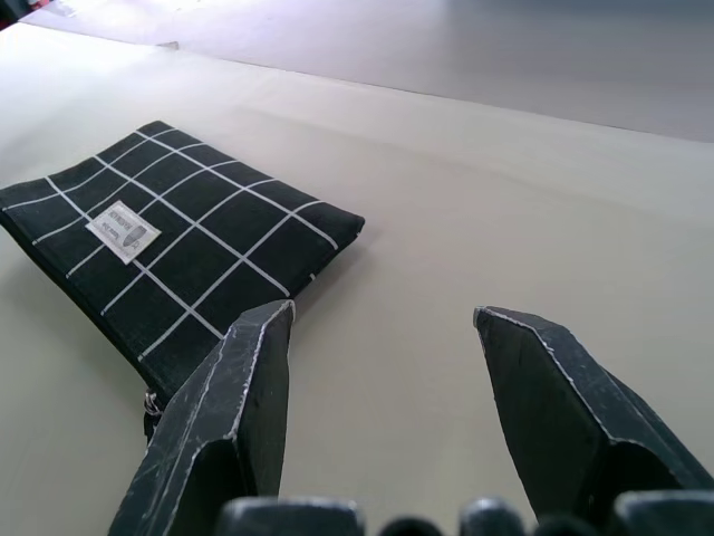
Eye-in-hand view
### Checking: how far is the point at (124, 174) from my camera right now, in mm?
289

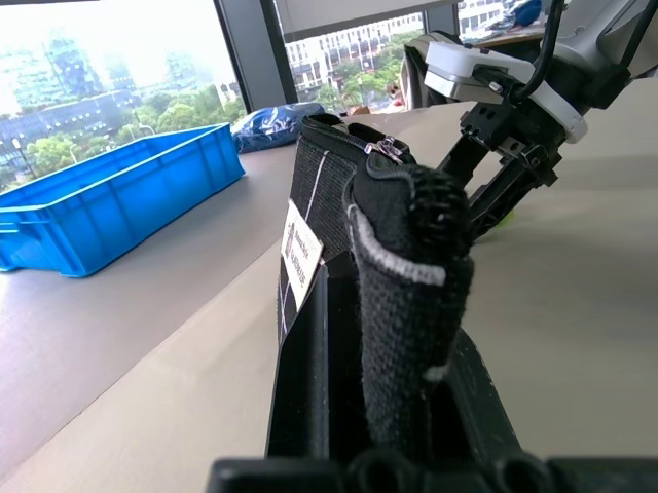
### Checking: how far is the point at (446, 63) from my camera right now, in mm?
213

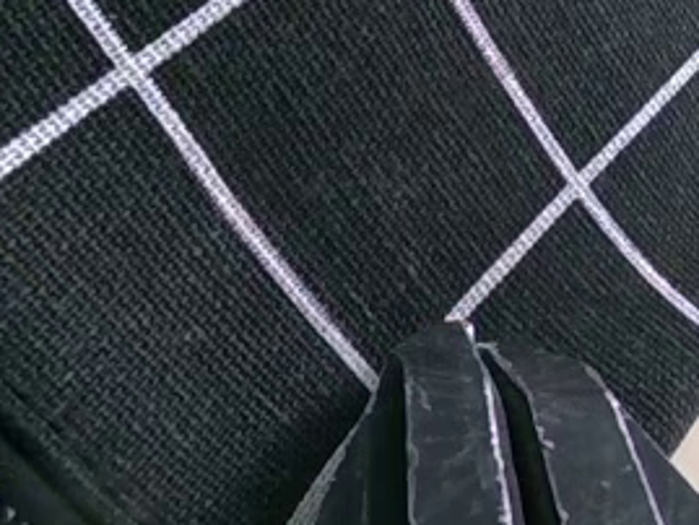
### Checking: how far is the point at (271, 276) from my camera right now, in mm?
94

